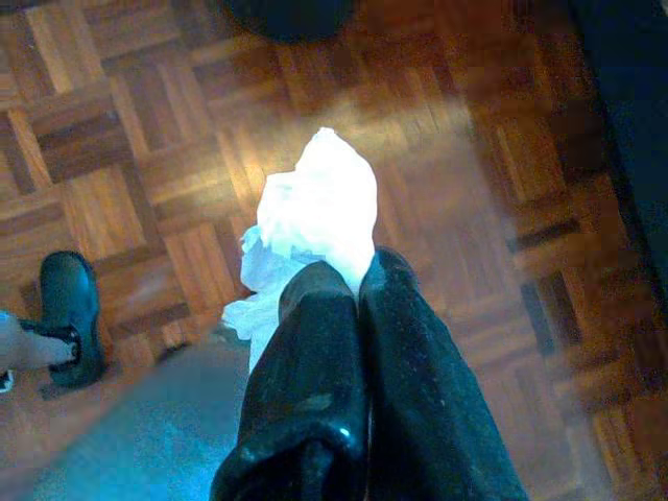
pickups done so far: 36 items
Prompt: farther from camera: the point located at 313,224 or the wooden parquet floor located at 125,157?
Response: wooden parquet floor

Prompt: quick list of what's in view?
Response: Black gripper fingers, white crumpled material, dark shoe, wood floor

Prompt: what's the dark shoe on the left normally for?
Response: It's worn on the foot to protect it when walking.

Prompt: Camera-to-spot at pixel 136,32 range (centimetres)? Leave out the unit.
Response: 63.6

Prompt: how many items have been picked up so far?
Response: 36 items have been picked up so far.

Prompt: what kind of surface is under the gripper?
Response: It's a brown wooden parquet floor.

